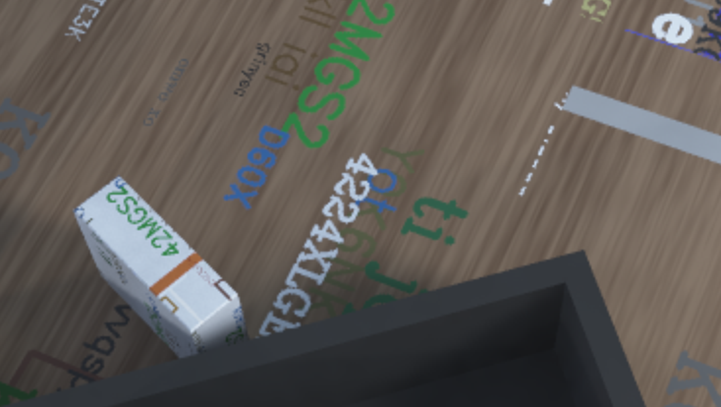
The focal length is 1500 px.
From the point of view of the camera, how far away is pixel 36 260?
78.7 cm

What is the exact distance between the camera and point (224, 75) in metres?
0.841

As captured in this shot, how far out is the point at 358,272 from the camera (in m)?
0.775

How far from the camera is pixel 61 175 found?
81.2 centimetres

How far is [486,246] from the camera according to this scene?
779 millimetres

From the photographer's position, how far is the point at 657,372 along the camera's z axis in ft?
2.426

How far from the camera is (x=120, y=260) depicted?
70.7 centimetres
